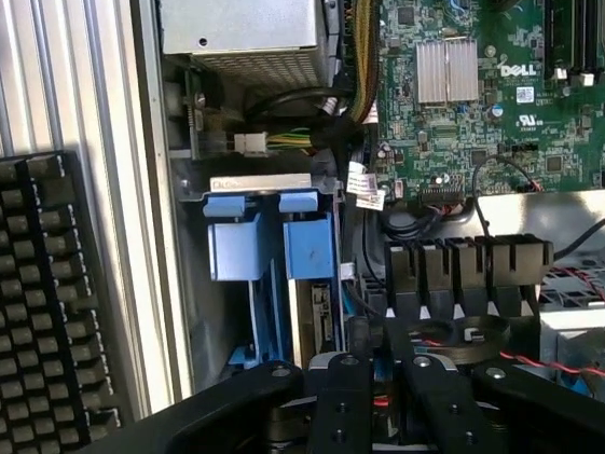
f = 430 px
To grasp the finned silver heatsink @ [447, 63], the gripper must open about 4.3cm.
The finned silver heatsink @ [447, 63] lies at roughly 30.7cm from the camera.
